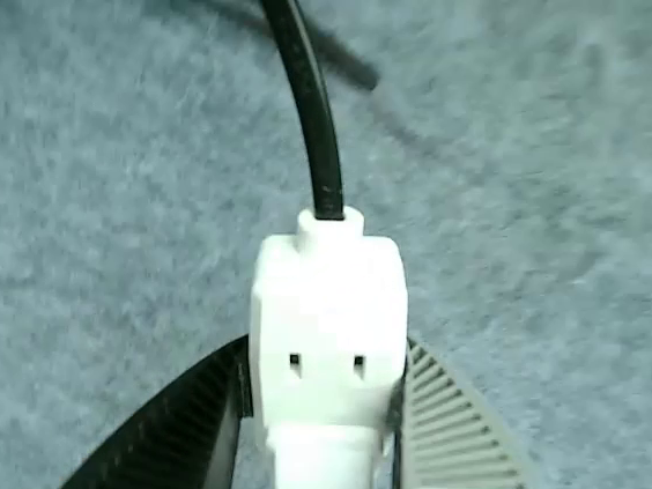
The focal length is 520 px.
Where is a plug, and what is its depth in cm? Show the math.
Pixel: (328, 295)
Opposite edges: (328, 221), (328, 424)
Size in pixels = 424 - 221 = 203 px
True size ≈ 4.4 cm
Distance from the camera = focal length × true size / size in pixels = 520 × 4.4 / 203 = 11.3 cm
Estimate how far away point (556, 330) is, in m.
0.192
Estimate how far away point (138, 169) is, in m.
0.165
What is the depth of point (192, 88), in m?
0.155
